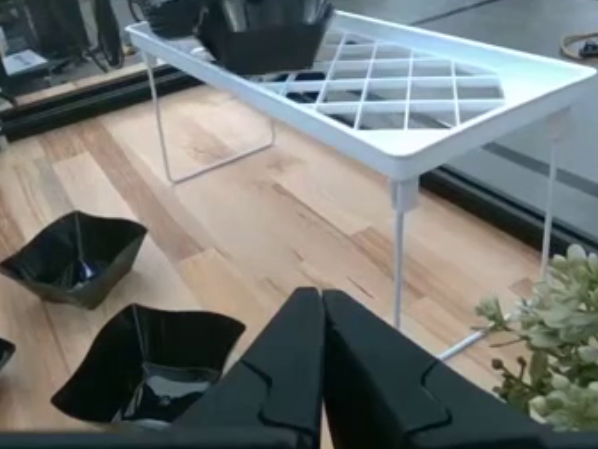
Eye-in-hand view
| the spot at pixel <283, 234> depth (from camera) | 484 millimetres |
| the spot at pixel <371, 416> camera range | 70 millimetres |
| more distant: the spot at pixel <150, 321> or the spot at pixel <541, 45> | the spot at pixel <541, 45> |
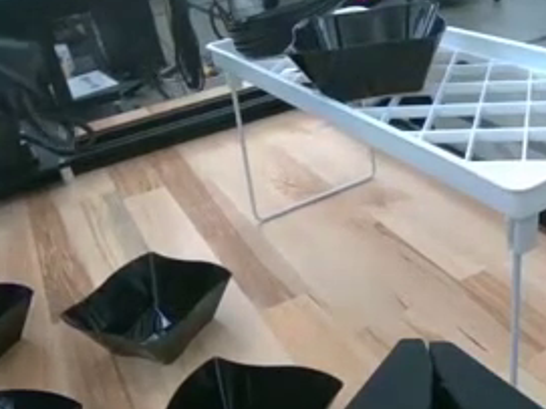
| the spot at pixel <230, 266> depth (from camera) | 523 millimetres |
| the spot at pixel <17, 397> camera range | 389 millimetres |
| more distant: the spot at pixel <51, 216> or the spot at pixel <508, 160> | the spot at pixel <51, 216> |
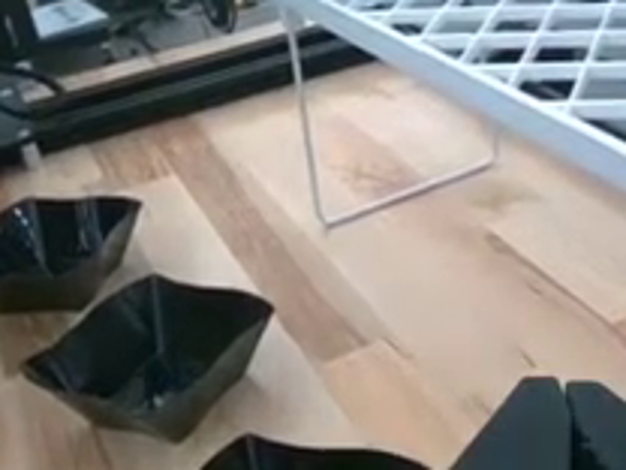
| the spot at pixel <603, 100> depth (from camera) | 308 millimetres |
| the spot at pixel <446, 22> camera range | 405 millimetres |
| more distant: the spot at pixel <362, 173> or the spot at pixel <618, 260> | the spot at pixel <362, 173> |
